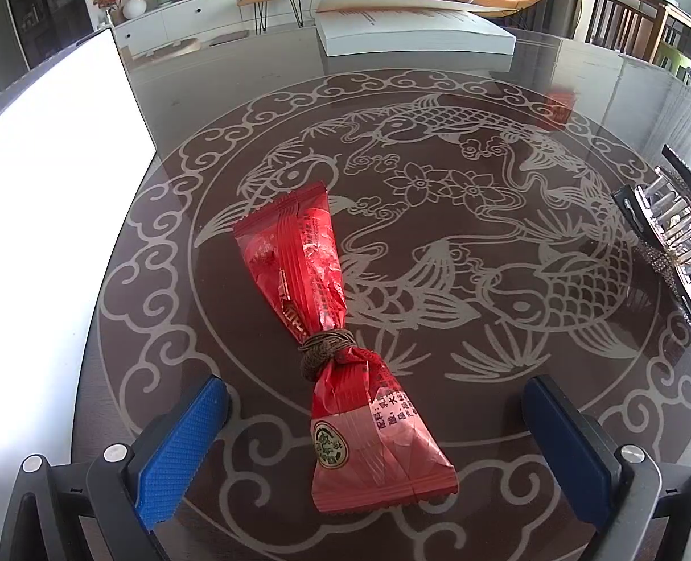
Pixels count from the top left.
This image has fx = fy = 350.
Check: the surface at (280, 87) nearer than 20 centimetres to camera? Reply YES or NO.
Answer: NO
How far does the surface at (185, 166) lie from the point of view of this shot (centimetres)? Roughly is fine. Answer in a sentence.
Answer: Measured from the camera, the surface at (185, 166) is 20 centimetres away.
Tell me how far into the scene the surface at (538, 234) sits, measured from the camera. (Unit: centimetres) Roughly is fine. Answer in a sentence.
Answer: The distance from the camera to the surface at (538, 234) is 15 centimetres.
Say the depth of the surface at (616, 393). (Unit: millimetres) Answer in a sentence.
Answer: The z-distance from the camera to the surface at (616, 393) is 104 millimetres.
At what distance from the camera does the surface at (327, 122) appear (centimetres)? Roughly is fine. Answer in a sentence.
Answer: The camera sees the surface at (327, 122) at a depth of 21 centimetres.
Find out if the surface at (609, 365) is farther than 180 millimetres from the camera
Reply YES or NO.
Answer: NO
